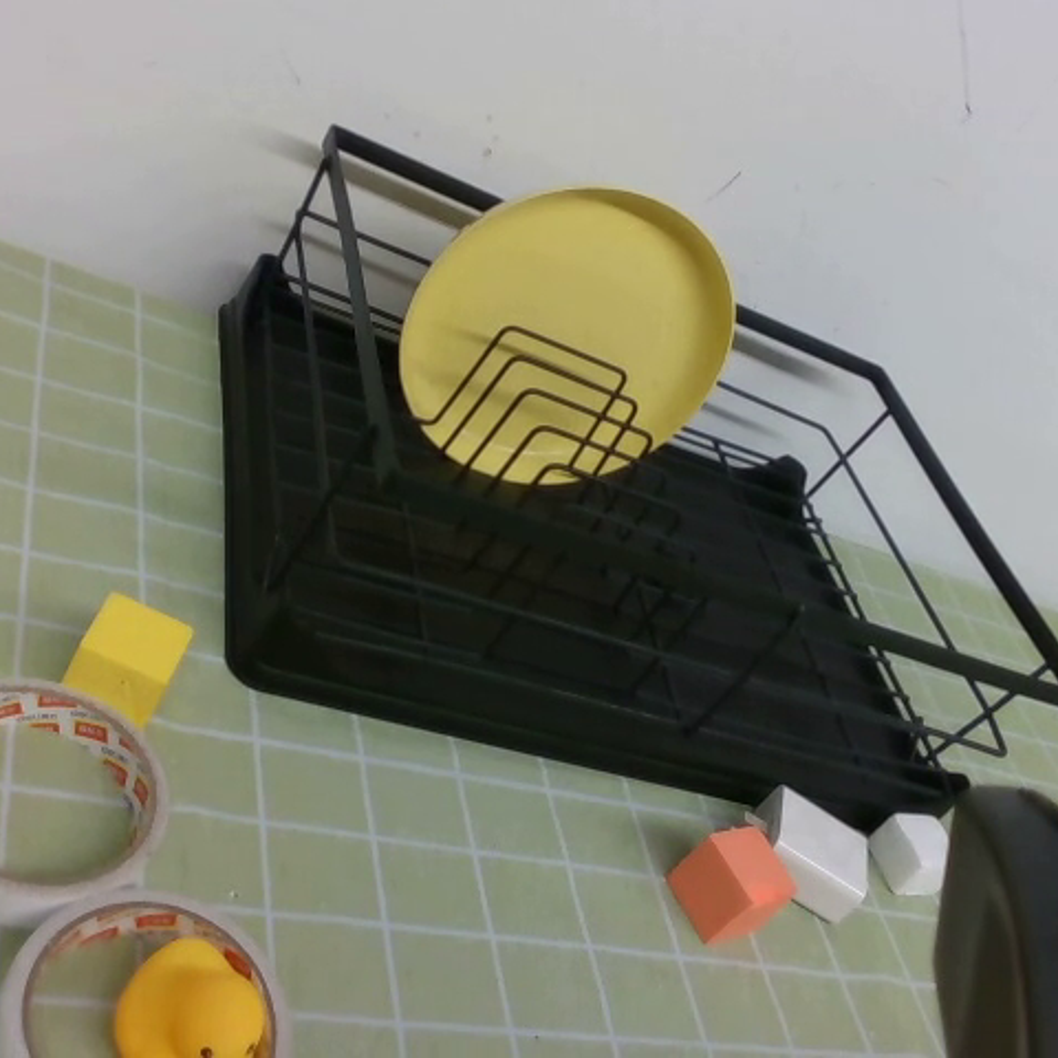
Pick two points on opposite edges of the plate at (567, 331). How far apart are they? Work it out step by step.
Actual size ≈ 18.6 cm
Opposite edges: (402, 336), (730, 336)
Size in the image = 730 - 402 = 328 px
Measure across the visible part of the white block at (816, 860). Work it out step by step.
Actual size ≈ 5.5 cm
Opposite edges: (768, 829), (864, 891)
Size in the image = √((864 - 768)² + (891 - 829)²) = 114 px
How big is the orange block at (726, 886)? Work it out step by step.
Actual size ≈ 4.8 cm
Opposite edges: (686, 910), (777, 856)
Size in the image = √((777 - 686)² + (910 - 856)²) = 106 px
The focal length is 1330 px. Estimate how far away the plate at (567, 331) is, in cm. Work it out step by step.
Depth = focal length × actual size / size in the image = 1330 × 18.6 / 328 = 75.4 cm
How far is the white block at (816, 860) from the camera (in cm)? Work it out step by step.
Depth = focal length × actual size / size in the image = 1330 × 5.5 / 114 = 64.2 cm
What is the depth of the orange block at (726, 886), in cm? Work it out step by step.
Depth = focal length × actual size / size in the image = 1330 × 4.8 / 106 = 60.2 cm
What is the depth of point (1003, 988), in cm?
9.6
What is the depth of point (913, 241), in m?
0.853
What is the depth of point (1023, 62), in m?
0.783
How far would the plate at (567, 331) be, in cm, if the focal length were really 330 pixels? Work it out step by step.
Depth = focal length × actual size / size in the image = 330 × 18.6 / 328 = 18.7 cm
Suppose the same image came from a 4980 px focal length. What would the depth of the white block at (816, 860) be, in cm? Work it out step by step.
Depth = focal length × actual size / size in the image = 4980 × 5.5 / 114 = 240.3 cm
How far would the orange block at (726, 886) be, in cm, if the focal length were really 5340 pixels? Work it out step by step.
Depth = focal length × actual size / size in the image = 5340 × 4.8 / 106 = 241.8 cm
